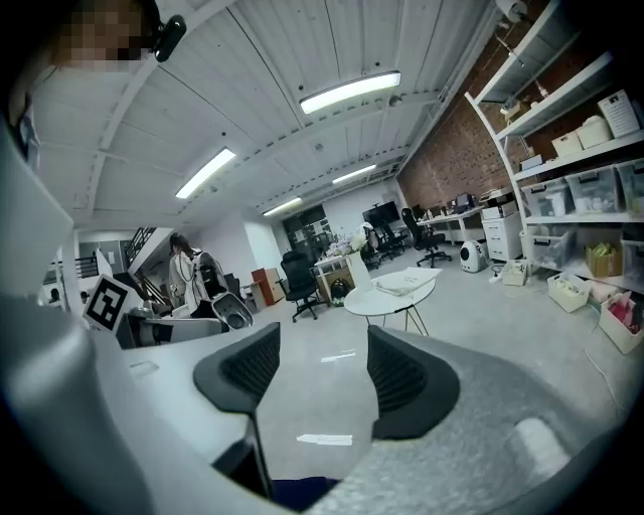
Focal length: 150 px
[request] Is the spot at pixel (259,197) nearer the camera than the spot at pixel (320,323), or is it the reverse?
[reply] the spot at pixel (320,323)
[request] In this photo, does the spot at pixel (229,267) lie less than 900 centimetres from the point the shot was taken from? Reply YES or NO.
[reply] YES
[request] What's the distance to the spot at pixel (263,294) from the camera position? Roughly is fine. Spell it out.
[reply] three hundred ninety centimetres
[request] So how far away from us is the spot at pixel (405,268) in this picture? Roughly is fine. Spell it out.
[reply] two hundred ninety-five centimetres
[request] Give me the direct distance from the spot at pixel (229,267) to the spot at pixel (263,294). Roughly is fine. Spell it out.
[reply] one hundred thirty centimetres
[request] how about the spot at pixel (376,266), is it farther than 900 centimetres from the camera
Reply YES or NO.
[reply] NO
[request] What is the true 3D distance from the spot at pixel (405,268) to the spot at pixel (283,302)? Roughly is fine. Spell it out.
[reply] three hundred centimetres
